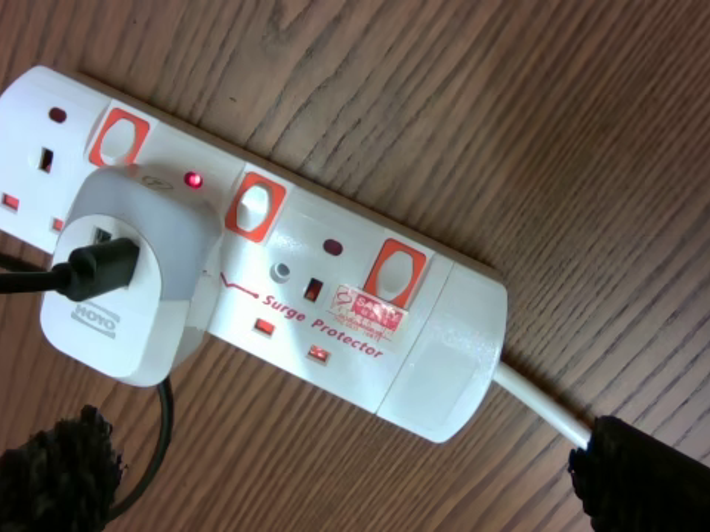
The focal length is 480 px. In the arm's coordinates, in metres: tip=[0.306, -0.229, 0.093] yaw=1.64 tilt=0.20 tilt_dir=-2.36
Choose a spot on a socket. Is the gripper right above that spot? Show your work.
Socket: pixel (332, 296)
Spot straight below the gripper: (386, 305)
Offset right in the picture: about -0.020 m
Offset up in the picture: about 0.001 m
Picture right, in the arm's axes = (cos(yaw), sin(yaw)) = (cos(1.64), sin(1.64)) = (-0.069, 0.998)
Picture up, in the arm's axes = (-sin(yaw), cos(yaw)) = (-0.998, -0.069)
Move = offset right * picture right + offset up * picture up = -0.020 * (-0.069, 0.998) + 0.001 * (-0.998, -0.069) = (0.000, -0.020) m
Target = tip + move = (0.306, -0.229) + (0.000, -0.020) = (0.306, -0.249) m
Distance to move = sqrt(0.000^2 + (-0.020)^2) = 0.02000 m
Lined up (within 0.02 m)? 0.02000 >= 0.02, so no
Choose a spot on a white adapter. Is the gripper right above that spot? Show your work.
White adapter: pixel (126, 296)
Spot straight below the gripper: (386, 305)
Offset right in the picture: about -0.078 m
Offset up in the picture: about 0.009 m
Picture right, in the arm's axes = (cos(yaw), sin(yaw)) = (cos(1.64), sin(1.64)) = (-0.069, 0.998)
Picture up, in the arm's axes = (-sin(yaw), cos(yaw)) = (-0.998, -0.069)
Move = offset right * picture right + offset up * picture up = -0.078 * (-0.069, 0.998) + 0.009 * (-0.998, -0.069) = (-0.004, -0.078) m
Target = tip + move = (0.306, -0.229) + (-0.004, -0.078) = (0.302, -0.307) m
Distance to move = sqrt((-0.004)^2 + (-0.078)^2) = 0.078 m
Lined up (within 0.02 m)? 0.078 >= 0.02, so no
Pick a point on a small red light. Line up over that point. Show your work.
Small red light: pixel (194, 181)
Spot straight below the gripper: (386, 305)
Offset right in the picture: about -0.070 m
Offset up in the picture: about 0.041 m
Picture right, in the arm's axes = (cos(yaw), sin(yaw)) = (cos(1.64), sin(1.64)) = (-0.069, 0.998)
Picture up, in the arm's axes = (-sin(yaw), cos(yaw)) = (-0.998, -0.069)
Move = offset right * picture right + offset up * picture up = -0.070 * (-0.069, 0.998) + 0.041 * (-0.998, -0.069) = (-0.036, -0.073) m
Target = tip + move = (0.306, -0.229) + (-0.036, -0.073) = (0.270, -0.302) m
Distance to move = sqrt((-0.036)^2 + (-0.073)^2) = 0.081 m
Lined up before the move (within 0.02 m)? 0.081 >= 0.02, so no
